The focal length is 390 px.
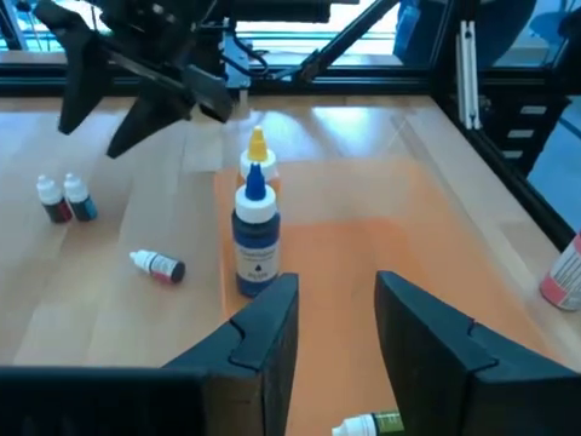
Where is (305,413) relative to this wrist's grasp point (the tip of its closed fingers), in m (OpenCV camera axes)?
(-0.002, 0.107, 0.143)

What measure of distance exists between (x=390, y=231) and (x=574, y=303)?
164mm

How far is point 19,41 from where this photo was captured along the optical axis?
182.6cm

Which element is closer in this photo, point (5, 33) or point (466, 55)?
point (466, 55)

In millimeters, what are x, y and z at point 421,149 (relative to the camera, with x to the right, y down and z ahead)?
(171, -89, 506)

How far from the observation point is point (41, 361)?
270 mm

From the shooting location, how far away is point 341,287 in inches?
13.06

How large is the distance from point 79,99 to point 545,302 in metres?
0.441

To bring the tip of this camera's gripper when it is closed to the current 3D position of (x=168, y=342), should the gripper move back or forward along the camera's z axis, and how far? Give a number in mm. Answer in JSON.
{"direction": "forward", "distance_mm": 177}

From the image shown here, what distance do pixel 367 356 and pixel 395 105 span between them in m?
0.428

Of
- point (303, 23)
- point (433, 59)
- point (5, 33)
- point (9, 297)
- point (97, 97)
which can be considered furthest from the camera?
point (5, 33)

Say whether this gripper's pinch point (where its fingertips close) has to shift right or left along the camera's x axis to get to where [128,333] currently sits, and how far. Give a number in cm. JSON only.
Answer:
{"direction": "left", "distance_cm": 13.1}

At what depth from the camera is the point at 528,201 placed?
1.413 ft

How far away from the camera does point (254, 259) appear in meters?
0.287

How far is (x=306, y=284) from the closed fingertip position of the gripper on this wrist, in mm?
227

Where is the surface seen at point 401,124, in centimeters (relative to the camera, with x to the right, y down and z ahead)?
(15.8, -13.3, 55.6)

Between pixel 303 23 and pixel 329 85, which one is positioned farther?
pixel 303 23

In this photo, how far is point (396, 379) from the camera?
89 mm

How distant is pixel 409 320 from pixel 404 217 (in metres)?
0.339

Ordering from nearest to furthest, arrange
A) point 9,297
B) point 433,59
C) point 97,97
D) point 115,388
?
1. point 115,388
2. point 9,297
3. point 97,97
4. point 433,59

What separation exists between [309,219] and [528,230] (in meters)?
0.228

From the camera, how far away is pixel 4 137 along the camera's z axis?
480 mm

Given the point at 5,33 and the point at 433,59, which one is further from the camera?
the point at 5,33

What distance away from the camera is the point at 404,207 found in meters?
0.417

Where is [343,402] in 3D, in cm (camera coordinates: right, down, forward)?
(3.5, 12.3, 25.8)

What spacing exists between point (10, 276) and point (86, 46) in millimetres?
203

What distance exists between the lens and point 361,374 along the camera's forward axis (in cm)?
27.4
